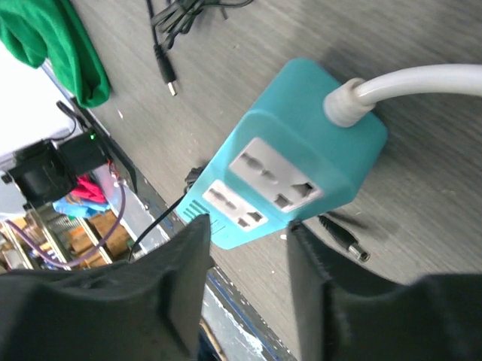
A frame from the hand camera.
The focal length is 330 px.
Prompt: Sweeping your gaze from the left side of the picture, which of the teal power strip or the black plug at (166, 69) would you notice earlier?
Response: The black plug.

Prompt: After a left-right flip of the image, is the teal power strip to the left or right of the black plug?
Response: Left.

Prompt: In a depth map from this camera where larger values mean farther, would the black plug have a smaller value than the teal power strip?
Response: No.

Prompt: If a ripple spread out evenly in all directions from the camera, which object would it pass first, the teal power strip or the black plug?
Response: The teal power strip.

